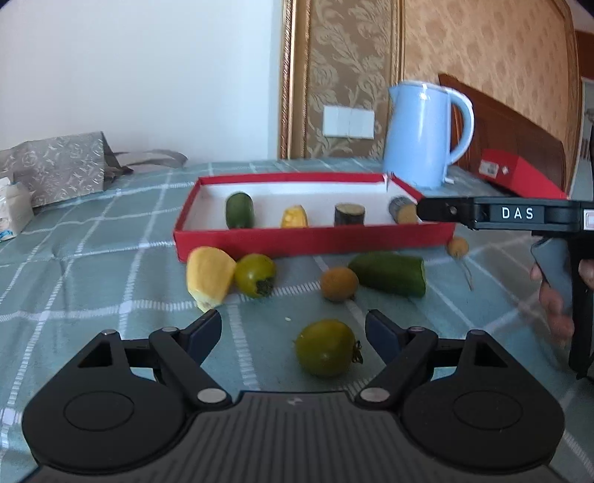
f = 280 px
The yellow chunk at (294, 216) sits 0.264 m from the camera.
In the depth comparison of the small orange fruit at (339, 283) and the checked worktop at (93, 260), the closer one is the small orange fruit.
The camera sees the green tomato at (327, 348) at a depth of 0.145 m.
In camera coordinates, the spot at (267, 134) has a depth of 0.782 m.
